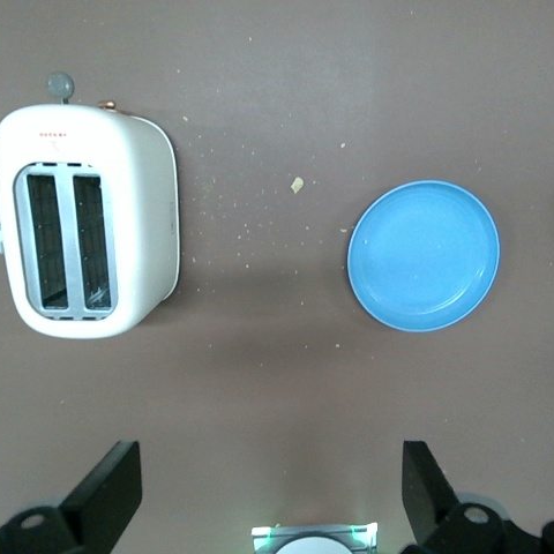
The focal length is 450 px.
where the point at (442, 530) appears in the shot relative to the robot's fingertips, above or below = below
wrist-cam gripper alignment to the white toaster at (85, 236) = 20 centimeters left; 8 centimeters up
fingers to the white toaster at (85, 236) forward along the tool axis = 28 centimeters
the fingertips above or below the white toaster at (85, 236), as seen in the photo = below
